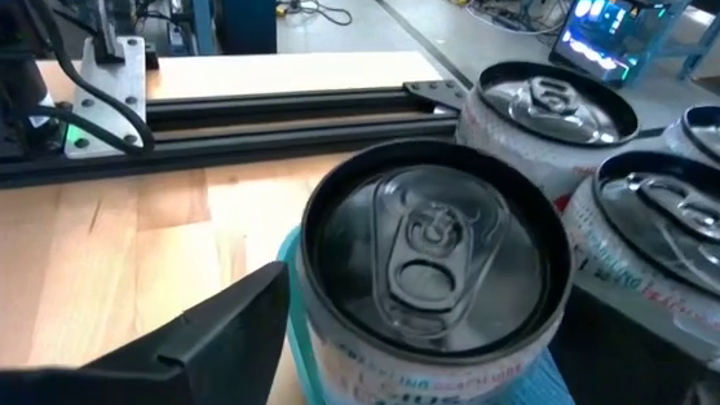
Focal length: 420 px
Let me know the depth of point (429, 403).
Answer:
8.3 centimeters
Let me know the depth of point (383, 372).
Answer:
7.9 centimeters
Let me know the depth of point (453, 276).
Answer:
8.4 centimeters
Let me know the depth of point (53, 353).
Answer:
20.8 centimeters
Let me know the depth of point (407, 390).
Answer:
8.0 centimeters
Let me know the depth of point (534, 131).
Answer:
13.0 centimeters
